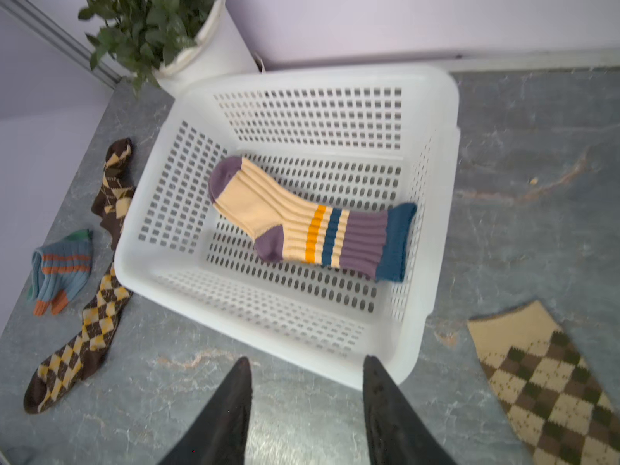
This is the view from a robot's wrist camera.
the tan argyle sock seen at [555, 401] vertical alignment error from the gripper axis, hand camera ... down 5 in
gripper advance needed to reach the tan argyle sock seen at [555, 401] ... 3 in
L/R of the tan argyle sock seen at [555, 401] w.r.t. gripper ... right
